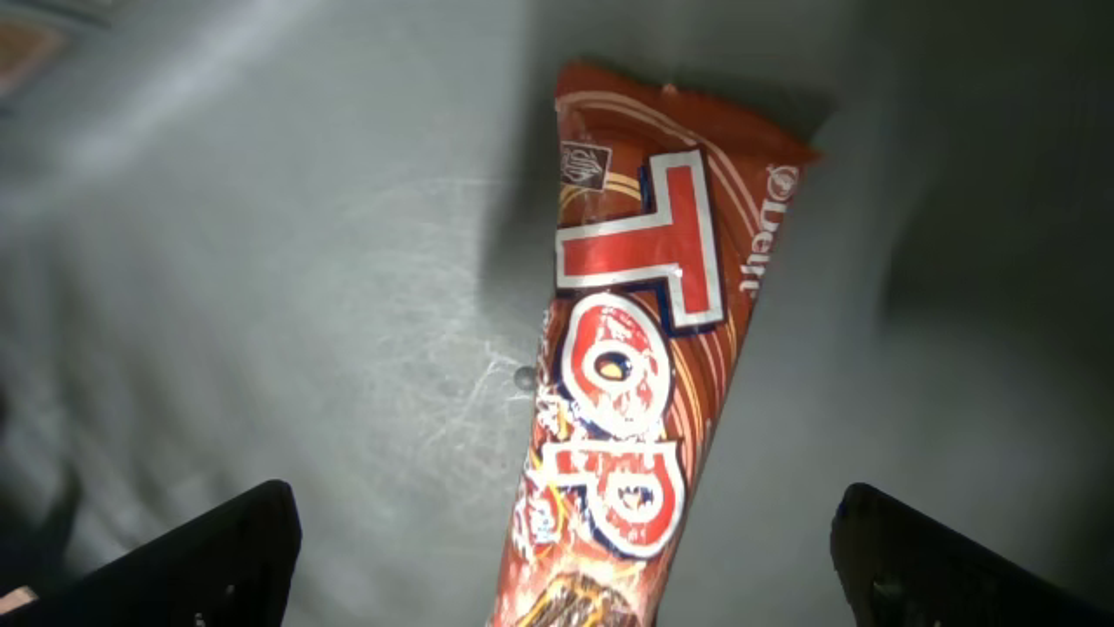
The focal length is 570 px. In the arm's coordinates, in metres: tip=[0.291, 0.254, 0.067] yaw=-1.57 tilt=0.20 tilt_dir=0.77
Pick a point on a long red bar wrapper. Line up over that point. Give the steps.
Long red bar wrapper: pixel (679, 164)
Going straight down, the gripper lands at: (564, 474)
Offset right in the picture ≈ 0.018 m
Offset up in the picture ≈ 0.056 m
Picture right, in the arm's axes = (cos(yaw), sin(yaw)) = (cos(-1.57), sin(-1.57)) = (0.001, -1.000)
Picture up, in the arm's axes = (-sin(yaw), cos(yaw)) = (1.000, 0.001)
Move = offset right × picture right + offset up × picture up = 0.018 × (0.001, -1.000) + 0.056 × (1.000, 0.001) = (0.056, -0.018) m
New position = tip + move = (0.291, 0.254) + (0.056, -0.018) = (0.347, 0.236) m
Length of the move = √(0.056² + (-0.018)²) = 0.059 m
Lined up before the move (within 0.02 m)? 0.059 ≥ 0.02, so no
